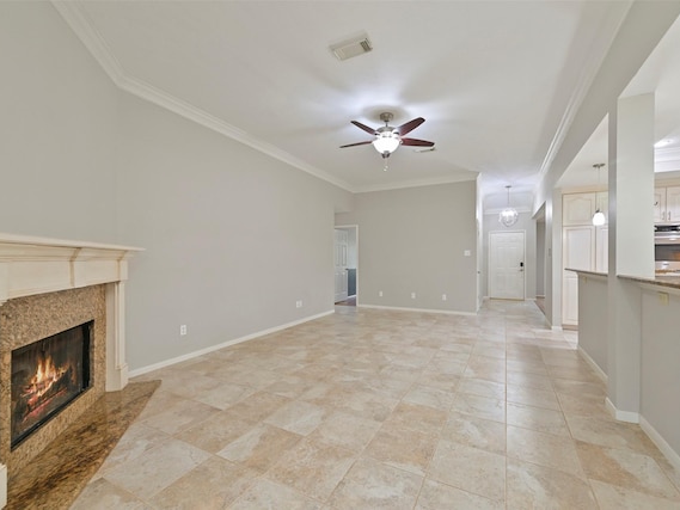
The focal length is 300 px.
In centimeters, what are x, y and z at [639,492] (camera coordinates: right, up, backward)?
(151, -120, -142)

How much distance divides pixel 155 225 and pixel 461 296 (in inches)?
216

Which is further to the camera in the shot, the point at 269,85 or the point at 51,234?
the point at 269,85

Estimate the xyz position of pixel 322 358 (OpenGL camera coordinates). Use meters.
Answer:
(-0.20, -1.23, -3.53)

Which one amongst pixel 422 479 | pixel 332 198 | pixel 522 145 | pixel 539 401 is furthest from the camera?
pixel 332 198

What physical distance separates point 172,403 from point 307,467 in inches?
56.3

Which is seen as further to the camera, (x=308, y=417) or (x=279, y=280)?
(x=279, y=280)

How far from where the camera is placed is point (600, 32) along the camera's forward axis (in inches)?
84.0

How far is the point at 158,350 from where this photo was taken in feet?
10.8

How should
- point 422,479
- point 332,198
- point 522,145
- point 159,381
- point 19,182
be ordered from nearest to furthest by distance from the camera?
point 422,479, point 19,182, point 159,381, point 522,145, point 332,198

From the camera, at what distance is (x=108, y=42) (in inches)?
99.0

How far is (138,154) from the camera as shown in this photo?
10.2 feet

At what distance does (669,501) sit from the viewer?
1363 millimetres

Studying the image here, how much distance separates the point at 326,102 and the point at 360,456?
3.28 metres

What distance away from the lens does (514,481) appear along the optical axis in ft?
5.04

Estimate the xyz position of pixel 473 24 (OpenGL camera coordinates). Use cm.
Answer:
(100, 170, -215)

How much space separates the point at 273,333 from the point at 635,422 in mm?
4141

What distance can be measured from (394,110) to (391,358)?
291 centimetres

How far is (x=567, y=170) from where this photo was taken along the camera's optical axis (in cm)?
382

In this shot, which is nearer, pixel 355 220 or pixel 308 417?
pixel 308 417

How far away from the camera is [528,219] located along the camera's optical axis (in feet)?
26.5

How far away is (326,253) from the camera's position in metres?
6.27

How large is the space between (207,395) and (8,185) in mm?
1979
